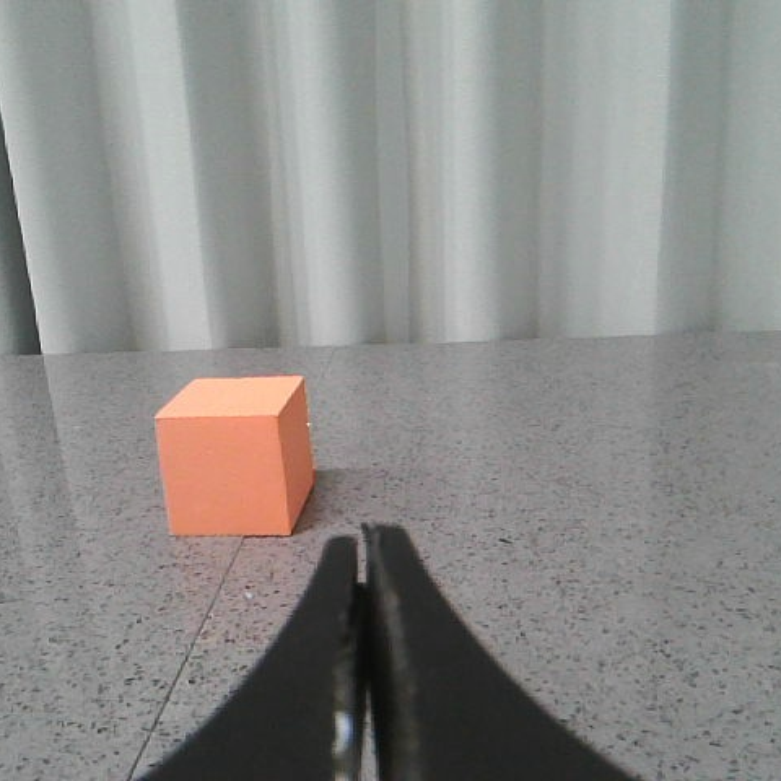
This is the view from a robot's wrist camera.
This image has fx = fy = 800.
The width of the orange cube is 3.2 inches.
